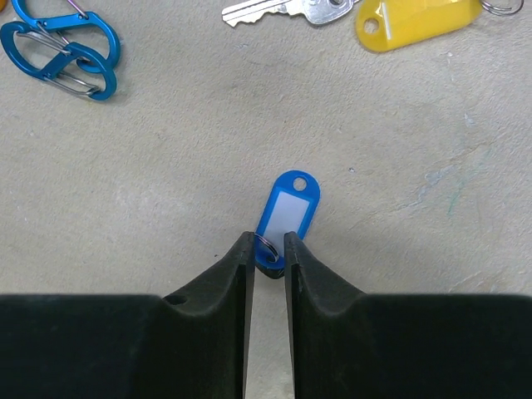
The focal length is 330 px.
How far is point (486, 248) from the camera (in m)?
0.151
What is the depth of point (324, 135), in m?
0.145
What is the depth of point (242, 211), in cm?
15.6
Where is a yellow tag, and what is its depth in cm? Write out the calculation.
Pixel: (401, 22)
Endpoints: (356, 26), (465, 26)
Size in the image = 465 - 356 = 109 px
Physical size: about 4.2 cm
Depth = focal length * physical size / size in the image = 330 * 4.2 / 109 = 12.7 cm
